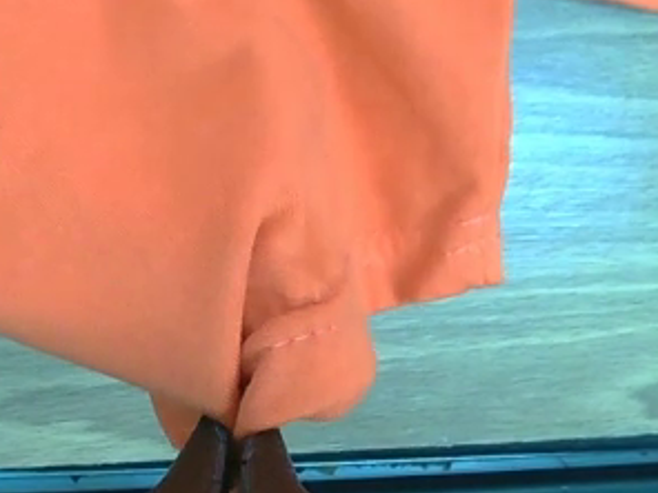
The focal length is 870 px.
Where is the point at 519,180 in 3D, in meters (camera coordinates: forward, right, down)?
(0.225, 0.047, -0.016)

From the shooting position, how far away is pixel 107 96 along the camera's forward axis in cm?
17.6

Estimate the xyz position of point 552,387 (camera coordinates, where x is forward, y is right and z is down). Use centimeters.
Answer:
(25.3, 6.4, 4.1)

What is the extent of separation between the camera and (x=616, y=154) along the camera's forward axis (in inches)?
9.08

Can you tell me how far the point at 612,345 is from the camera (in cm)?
25.4

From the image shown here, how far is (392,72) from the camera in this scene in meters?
0.189

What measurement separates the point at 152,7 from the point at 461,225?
0.268ft

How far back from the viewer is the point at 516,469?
0.265m

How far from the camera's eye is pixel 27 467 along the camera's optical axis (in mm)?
212

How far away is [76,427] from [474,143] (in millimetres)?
118

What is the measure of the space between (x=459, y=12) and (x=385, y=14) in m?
0.015

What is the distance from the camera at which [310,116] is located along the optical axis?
176mm

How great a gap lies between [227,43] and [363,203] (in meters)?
0.049

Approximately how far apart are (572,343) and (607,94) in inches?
2.75

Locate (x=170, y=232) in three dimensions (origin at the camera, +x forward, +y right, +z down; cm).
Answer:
(16.9, -3.1, -0.3)

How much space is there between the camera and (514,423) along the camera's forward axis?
0.834ft

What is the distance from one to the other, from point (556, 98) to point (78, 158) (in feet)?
0.380

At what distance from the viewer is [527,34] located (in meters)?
0.211
